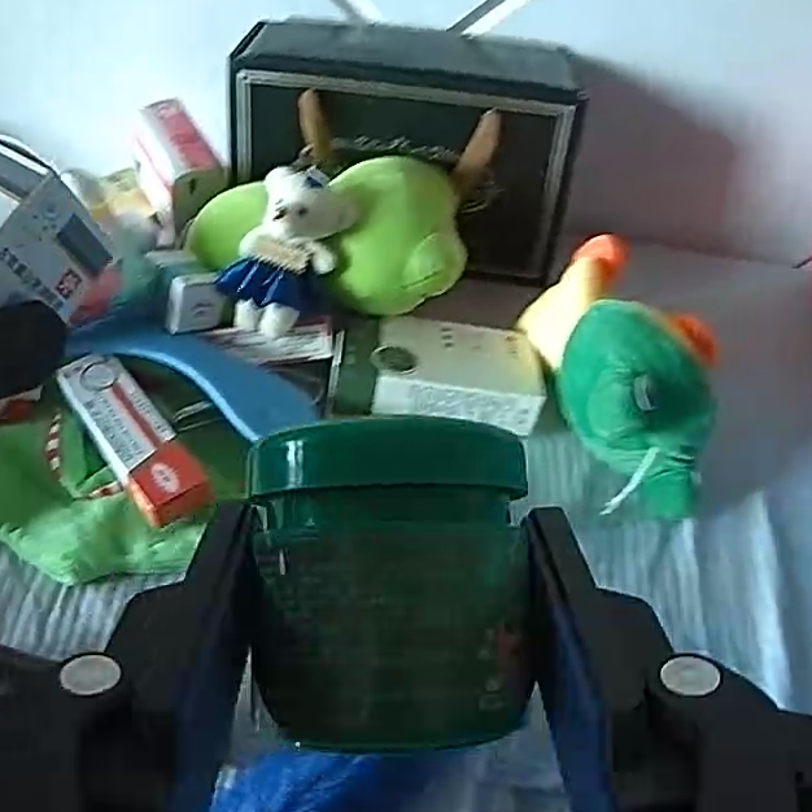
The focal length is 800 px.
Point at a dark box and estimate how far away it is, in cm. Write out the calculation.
Location: (404, 119)
Endpoints: (229, 121), (573, 170)
Size in pixels = √((573 − 229)² + (170 − 121)²) = 347 px
Actual size ≈ 27.8 cm
Distance = focal length × actual size ÷ size in pixels = 800 × 27.8 ÷ 347 = 64.1 cm
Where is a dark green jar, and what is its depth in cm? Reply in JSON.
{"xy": [389, 586], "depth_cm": 9.1}
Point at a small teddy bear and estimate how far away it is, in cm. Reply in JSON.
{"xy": [284, 249], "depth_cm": 52.7}
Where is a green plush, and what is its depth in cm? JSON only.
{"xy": [369, 235], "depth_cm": 53.5}
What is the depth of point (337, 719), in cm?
8.8
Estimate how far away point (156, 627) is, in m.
0.084
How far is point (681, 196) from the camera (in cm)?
75.3
